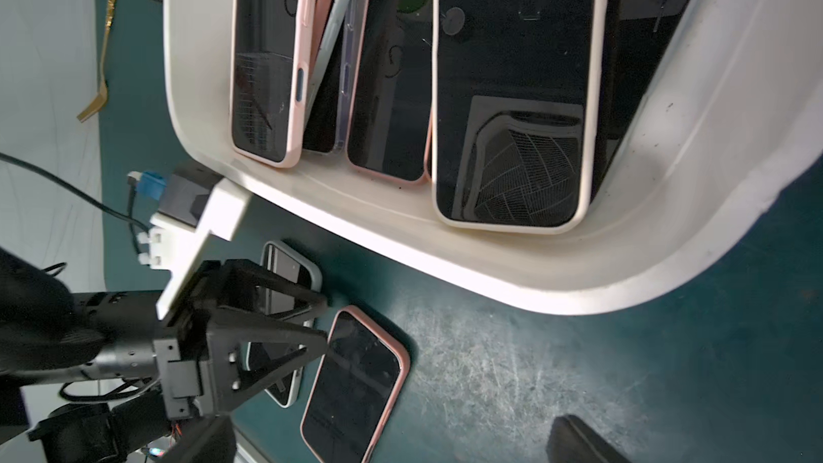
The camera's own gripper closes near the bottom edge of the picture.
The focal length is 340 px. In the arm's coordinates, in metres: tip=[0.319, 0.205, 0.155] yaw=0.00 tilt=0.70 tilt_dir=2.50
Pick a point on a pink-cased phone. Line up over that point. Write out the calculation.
Pink-cased phone: at (351, 310)
Going straight down, the gripper lands at: (514, 318)
Gap right in the image ≈ -0.127 m
Gap up in the image ≈ -0.012 m, after correcting for the viewing angle (in raw pixels, the point is above the landing spot)
Image right, in the arm's axes = (cos(yaw), sin(yaw)) = (cos(0.00), sin(0.00)) = (1.000, 0.000)
Image up, in the arm's axes = (-sin(yaw), cos(yaw)) = (0.000, 1.000)
Move = gap right × image right + gap up × image up = -0.127 × (1.000, 0.000) + (-0.012) × (0.000, 1.000) = (-0.127, -0.012) m
New position = tip + move = (0.319, 0.205) + (-0.127, -0.012) = (0.192, 0.193) m
Length of the move = √((-0.127)² + (-0.012)²) = 0.128 m
Lined up to begin with (within 0.02 m)? 0.128 ≥ 0.02, so no
